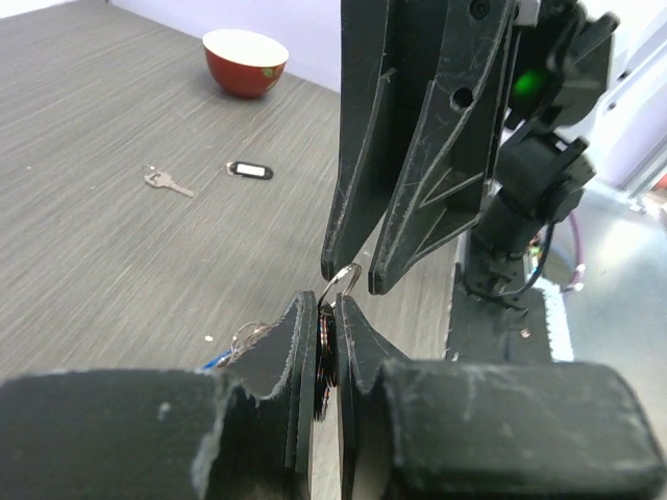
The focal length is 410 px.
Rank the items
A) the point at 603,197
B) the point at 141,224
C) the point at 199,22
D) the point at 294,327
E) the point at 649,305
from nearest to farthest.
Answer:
the point at 294,327, the point at 141,224, the point at 649,305, the point at 603,197, the point at 199,22

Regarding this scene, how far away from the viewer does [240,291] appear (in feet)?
1.17

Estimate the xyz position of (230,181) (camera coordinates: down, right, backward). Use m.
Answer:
(-0.079, -0.116, -0.456)

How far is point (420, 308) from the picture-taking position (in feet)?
1.30

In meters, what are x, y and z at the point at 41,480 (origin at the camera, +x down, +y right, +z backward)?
(0.016, -0.021, -0.029)

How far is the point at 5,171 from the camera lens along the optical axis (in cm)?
38.1

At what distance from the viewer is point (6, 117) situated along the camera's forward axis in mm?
434

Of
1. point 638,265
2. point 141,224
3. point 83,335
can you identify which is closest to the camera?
point 83,335

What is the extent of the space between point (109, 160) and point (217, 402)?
47.0 cm

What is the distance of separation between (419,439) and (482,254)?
0.46 m

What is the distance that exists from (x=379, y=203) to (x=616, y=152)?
669 millimetres

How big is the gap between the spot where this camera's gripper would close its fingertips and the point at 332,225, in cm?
3.3

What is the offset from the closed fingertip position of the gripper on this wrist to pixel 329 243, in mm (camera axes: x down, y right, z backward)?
(-22, 2, -13)

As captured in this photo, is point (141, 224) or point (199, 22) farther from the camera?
point (199, 22)

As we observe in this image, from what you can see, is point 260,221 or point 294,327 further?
point 260,221

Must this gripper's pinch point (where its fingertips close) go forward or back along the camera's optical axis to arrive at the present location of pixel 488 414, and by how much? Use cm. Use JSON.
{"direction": "back", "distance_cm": 11.8}

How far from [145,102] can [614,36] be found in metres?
0.50

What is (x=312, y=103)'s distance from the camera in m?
0.64

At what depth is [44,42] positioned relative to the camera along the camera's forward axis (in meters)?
0.56

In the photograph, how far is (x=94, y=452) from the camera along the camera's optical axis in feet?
0.10

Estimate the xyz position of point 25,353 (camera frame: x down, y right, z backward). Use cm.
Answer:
(6.9, -21.0, -27.4)

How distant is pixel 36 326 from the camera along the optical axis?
28.9cm

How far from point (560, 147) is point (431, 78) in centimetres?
27.0

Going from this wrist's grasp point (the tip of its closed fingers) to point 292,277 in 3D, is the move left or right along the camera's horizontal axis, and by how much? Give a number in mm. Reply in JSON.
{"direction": "left", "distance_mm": 36}

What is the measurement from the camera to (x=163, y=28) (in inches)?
27.22

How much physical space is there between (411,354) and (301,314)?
0.854 feet

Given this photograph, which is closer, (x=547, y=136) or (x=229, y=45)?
(x=547, y=136)
